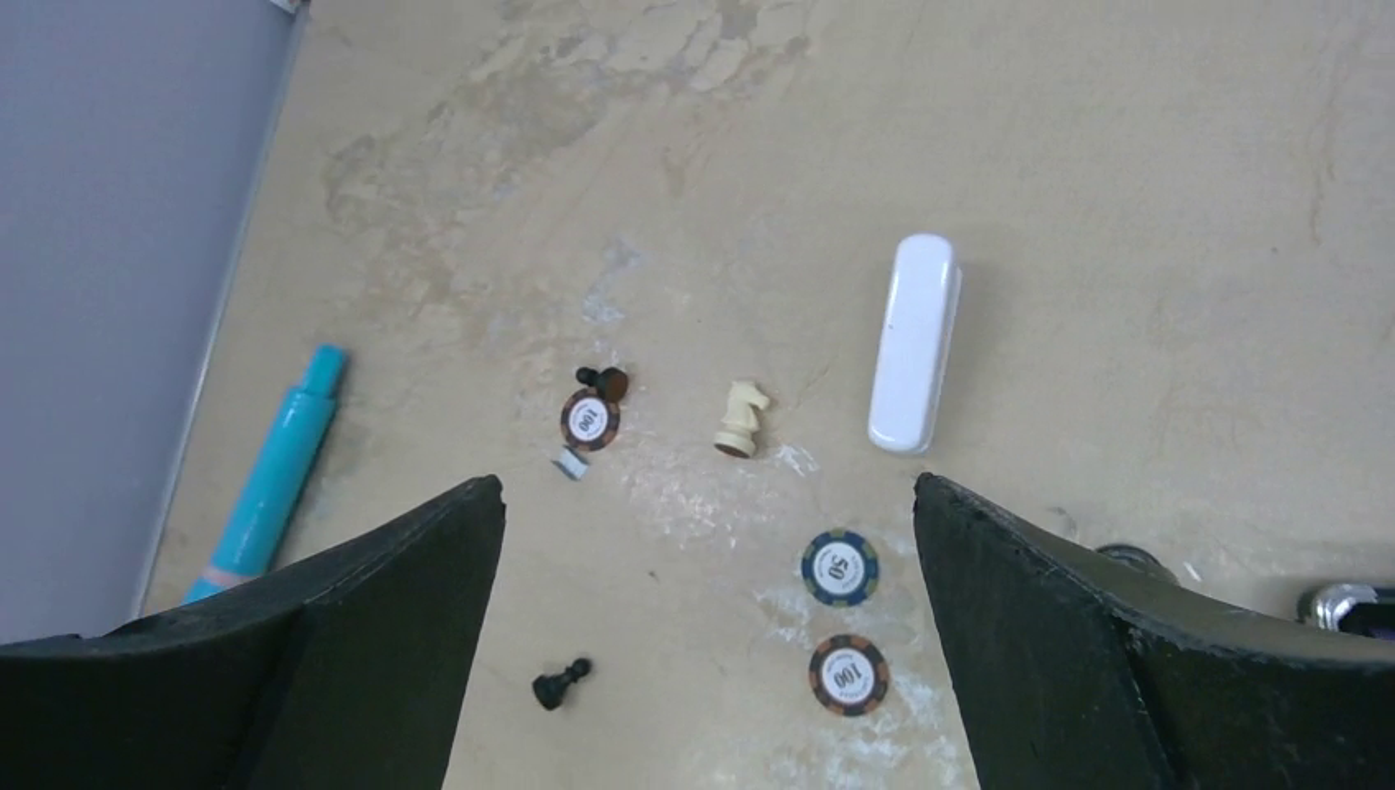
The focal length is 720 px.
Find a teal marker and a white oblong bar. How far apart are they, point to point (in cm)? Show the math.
Teal marker: at (272, 478), depth ≈ 48.7 cm
White oblong bar: at (912, 341), depth ≈ 33.8 cm
Gap in the image plane ≈ 40.5 cm
Depth gap = 48.7 - 33.8 = 14.9 cm
Straight-line distance = √(gap in the image plane² + depth gap²) = √(40.5² + 14.9²) = 43.2 cm
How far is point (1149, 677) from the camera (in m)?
0.070
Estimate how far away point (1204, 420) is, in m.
0.330
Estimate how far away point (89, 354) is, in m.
0.545
